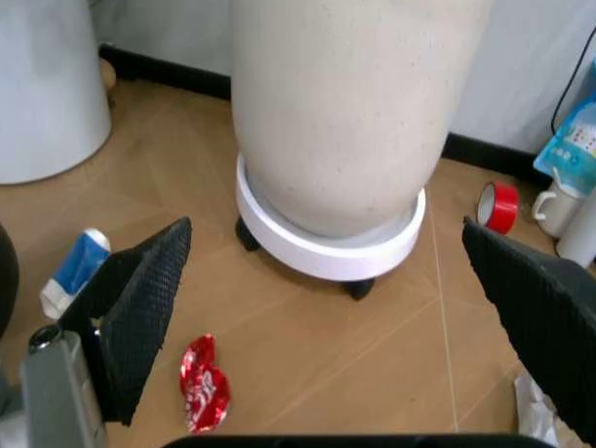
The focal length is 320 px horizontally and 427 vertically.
[request] I'm checking: the blue-white wrapper at column 73, row 269 further than 90cm from the camera?
[reply] Nope
[request] What's the distance from my viewpoint to the point at column 540, row 77?
[reply] 81.0cm
[request] Which one is deeper in the image, the point at column 28, row 251 or the point at column 152, row 190?
[reply] The point at column 152, row 190
